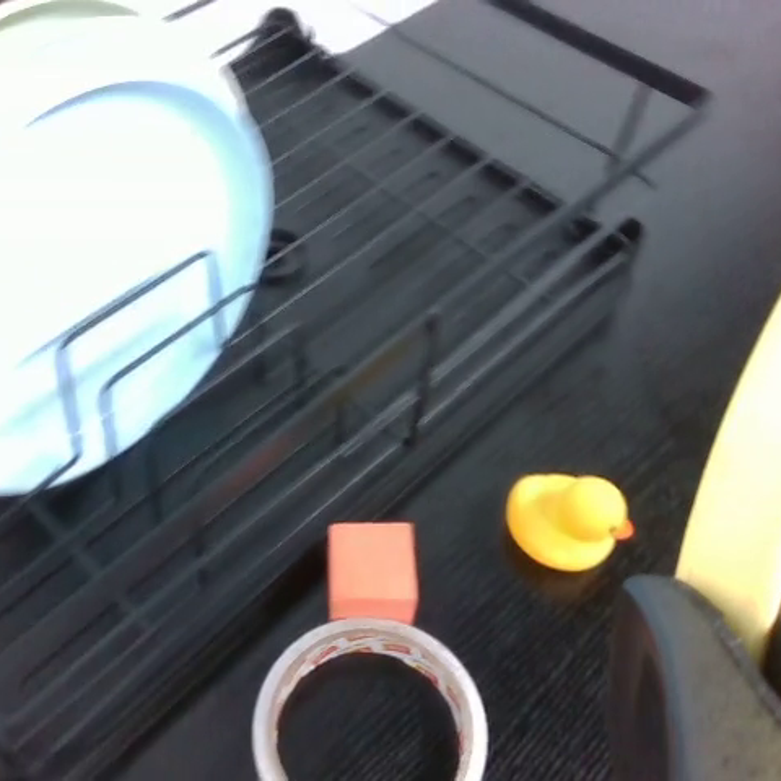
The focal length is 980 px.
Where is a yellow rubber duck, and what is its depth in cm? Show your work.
Position in the image: (565, 521)
Edges: (506, 523), (632, 523)
Apparent span = 632 - 506 = 126 px
True span: about 5.7 cm
Distance from the camera = focal length * true span / apparent span = 980 * 5.7 / 126 = 44.3 cm
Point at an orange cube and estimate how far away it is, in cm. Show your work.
Position in the image: (373, 571)
Edges: (373, 523), (373, 617)
Apparent span = 617 - 523 = 94 px
True span: about 4.1 cm
Distance from the camera = focal length * true span / apparent span = 980 * 4.1 / 94 = 42.7 cm
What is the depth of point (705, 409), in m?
0.533
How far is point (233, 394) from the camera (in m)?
0.524
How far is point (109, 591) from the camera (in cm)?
45.0
